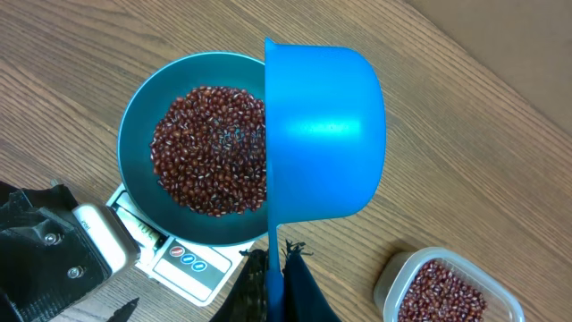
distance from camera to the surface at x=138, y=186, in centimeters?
24.5 cm.
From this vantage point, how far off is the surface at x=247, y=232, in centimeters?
26.3 cm.
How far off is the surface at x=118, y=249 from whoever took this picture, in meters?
0.148 m.
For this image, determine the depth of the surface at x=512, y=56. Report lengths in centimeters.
39.0 cm.
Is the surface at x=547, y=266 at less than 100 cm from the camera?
Yes.
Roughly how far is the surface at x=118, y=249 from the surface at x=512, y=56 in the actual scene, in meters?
0.501 m.
